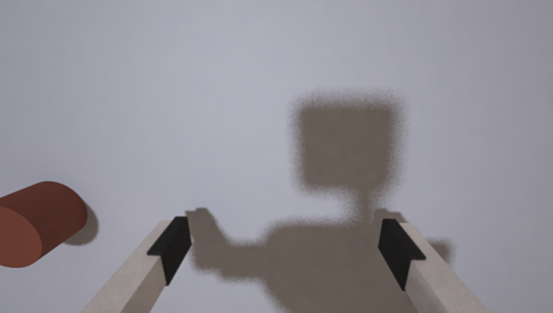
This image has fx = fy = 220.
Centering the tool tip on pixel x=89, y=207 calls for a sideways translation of 10.0 cm to the left.
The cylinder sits 10.3 cm from the gripper's fingertips.
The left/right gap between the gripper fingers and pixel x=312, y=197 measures 1.4 cm to the right.
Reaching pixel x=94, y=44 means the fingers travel 7.9 cm to the left, 7.8 cm up and 1.6 cm forward.
